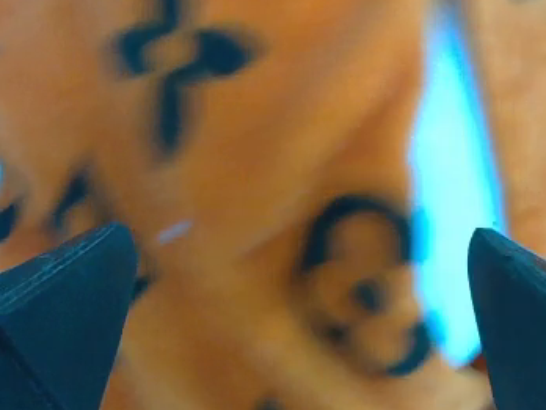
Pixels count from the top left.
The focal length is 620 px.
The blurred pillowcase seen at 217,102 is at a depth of 0.195 m.
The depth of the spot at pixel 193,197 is 0.204 m.
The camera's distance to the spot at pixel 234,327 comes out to 0.215 m.
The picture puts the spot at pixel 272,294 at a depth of 0.209 m.
